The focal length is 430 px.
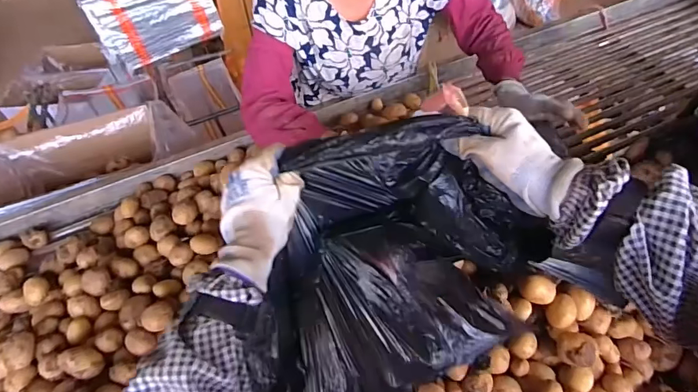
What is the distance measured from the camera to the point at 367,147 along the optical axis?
0.381m

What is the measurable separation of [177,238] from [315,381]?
0.457 meters

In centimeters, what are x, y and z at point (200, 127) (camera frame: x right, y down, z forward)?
(-42.8, -19.9, 132.1)

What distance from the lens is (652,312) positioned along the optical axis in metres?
0.311

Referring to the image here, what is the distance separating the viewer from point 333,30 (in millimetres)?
811

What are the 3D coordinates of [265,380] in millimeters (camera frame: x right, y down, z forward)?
(-88, 201, 476)

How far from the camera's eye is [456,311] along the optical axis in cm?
50.8

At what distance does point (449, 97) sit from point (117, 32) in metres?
2.003

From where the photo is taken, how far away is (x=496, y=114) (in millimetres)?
368

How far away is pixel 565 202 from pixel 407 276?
22.2 cm

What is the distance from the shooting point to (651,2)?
107.8cm

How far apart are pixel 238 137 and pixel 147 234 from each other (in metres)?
0.299

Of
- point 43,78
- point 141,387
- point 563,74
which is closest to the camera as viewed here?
point 141,387

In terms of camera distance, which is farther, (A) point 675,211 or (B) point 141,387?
(B) point 141,387

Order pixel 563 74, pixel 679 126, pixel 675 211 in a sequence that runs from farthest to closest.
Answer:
pixel 563 74
pixel 679 126
pixel 675 211

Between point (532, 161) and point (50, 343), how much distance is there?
30.63 inches

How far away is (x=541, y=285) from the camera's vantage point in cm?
52.0

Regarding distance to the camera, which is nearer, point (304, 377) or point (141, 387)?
point (141, 387)

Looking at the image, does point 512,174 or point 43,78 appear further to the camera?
point 43,78

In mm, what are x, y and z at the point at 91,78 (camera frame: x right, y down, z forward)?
(-1320, -609, 2394)

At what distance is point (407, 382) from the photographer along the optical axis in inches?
19.85

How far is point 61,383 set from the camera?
690 millimetres

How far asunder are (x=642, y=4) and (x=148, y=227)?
1311 mm
